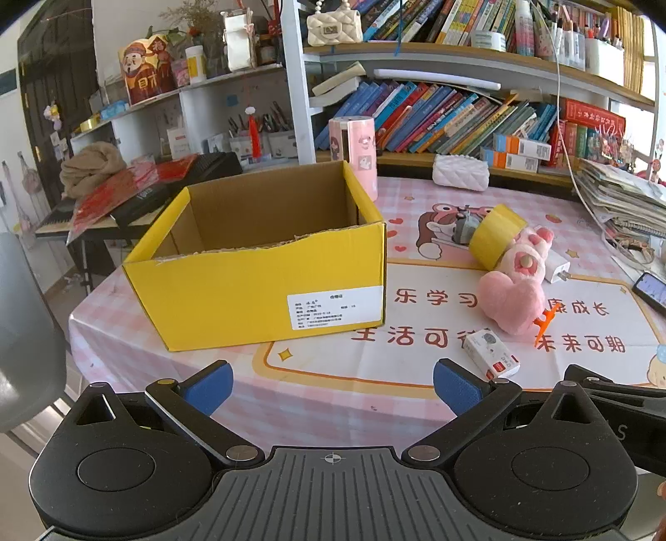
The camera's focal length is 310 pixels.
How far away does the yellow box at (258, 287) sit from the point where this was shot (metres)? 0.268 metres.
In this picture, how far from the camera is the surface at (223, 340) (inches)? 11.9 inches.
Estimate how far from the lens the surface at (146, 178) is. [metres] 0.749 metres.
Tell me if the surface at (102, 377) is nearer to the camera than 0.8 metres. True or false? True.
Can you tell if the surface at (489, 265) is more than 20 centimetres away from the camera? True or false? True.
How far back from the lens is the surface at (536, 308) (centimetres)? 25.2 centimetres.
